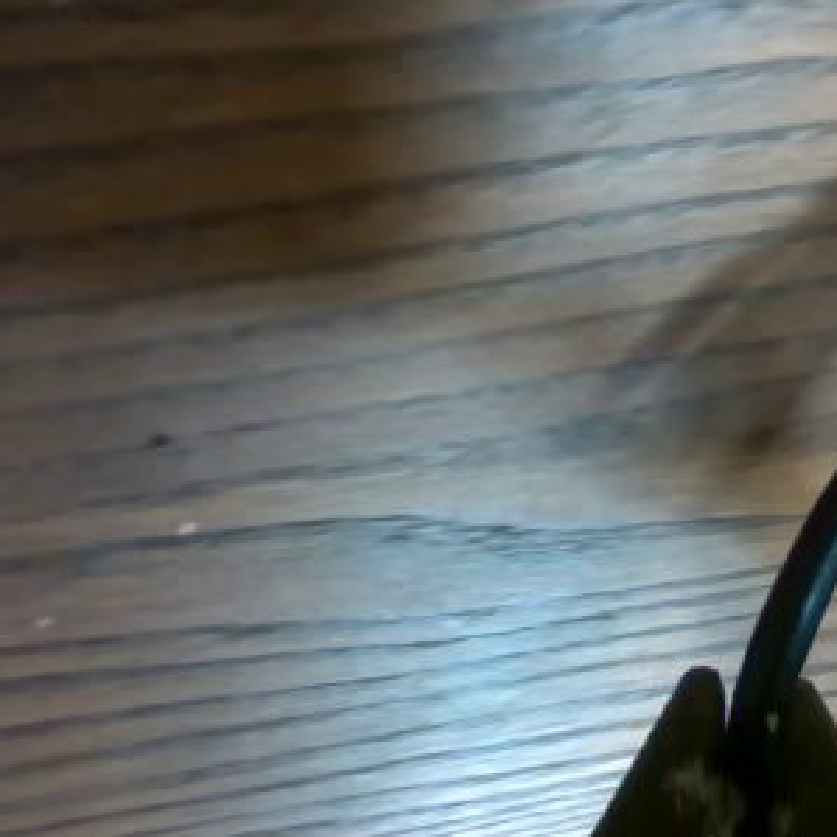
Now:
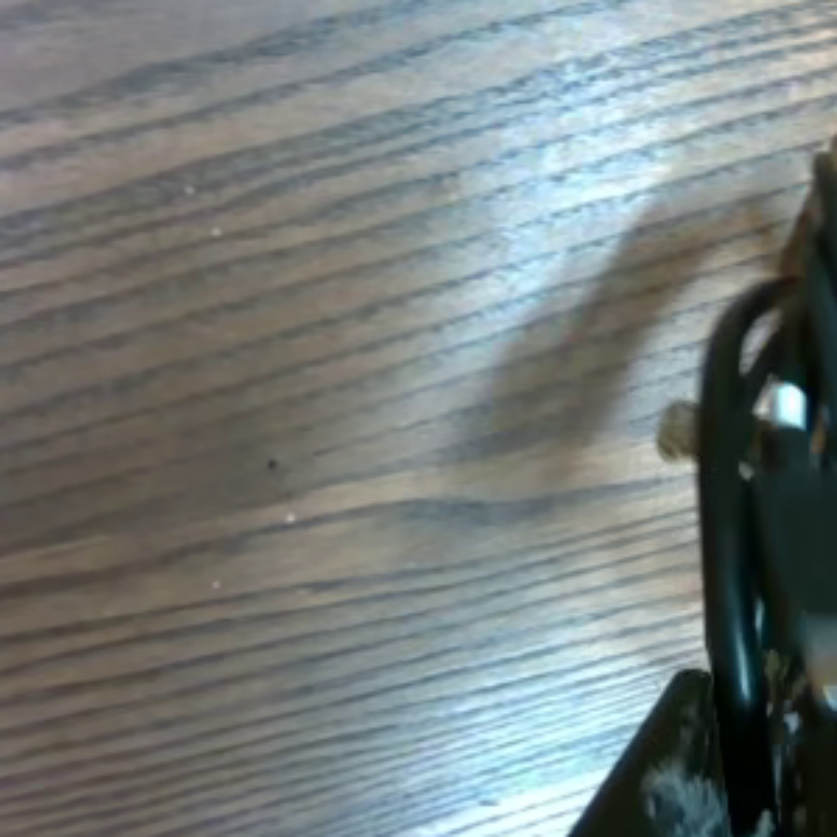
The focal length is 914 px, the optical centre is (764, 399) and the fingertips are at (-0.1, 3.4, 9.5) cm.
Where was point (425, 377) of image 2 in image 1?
[443, 324]
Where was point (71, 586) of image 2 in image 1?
out of view
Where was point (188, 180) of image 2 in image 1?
out of view
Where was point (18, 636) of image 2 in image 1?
out of view
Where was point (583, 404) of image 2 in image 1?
[693, 395]
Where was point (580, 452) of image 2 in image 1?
[675, 467]
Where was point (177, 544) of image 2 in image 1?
out of view
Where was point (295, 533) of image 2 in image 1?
[193, 552]
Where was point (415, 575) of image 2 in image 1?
[394, 624]
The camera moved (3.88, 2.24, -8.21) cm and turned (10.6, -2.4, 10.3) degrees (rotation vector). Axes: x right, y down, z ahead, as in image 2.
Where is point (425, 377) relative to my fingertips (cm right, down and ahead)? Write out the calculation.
Match in image 1: (443, 324)
Lens distortion: small
Without the rotation = (443, 324) rotated by (-10.6, 2.4, -10.3) degrees = (490, 548)
Shift in y = 548 - 377 = 171 px
Pixels from centre = 548 - 399 = 149 px
Depth = (focal length * move down - pixels from centre * move ahead) / shift = (914 * 2.24 - 149 * (-8.21)) / 171 = (2047.36 - (-1223.29)) / 171 = 3270.65 / 171 = 19.1 cm
Right of the camera = (x - centre x) * depth / focal length = (425 - 764) * 19.1 / 914 = -7.1 cm
Down from the camera = (y - centre y) * depth / focal length = (377 - 399) * 19.1 / 914 = -0.5 cm
From the fingertips = (right, down, depth) - fingertips = (-7.1, -0.5, 19.1) - (-0.1, 3.4, 9.5) = (-7.0, -3.9, 9.6) cm
Would closing now pinch that exact spot? no
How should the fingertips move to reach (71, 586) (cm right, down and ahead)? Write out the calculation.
Match in image 1: out of view, so can't triangulate
Depth by eye: about 17.6 cm
Right of the camera: about -13.5 cm
Down from the camera: about 3.7 cm
From the fingertips = (right, down, depth) - fingertips = (-13.5, 3.7, 17.6) - (-0.1, 3.4, 9.5) = (-13.4, 0.3, 8.1) cm
Would closing now pinch that exact spot? no
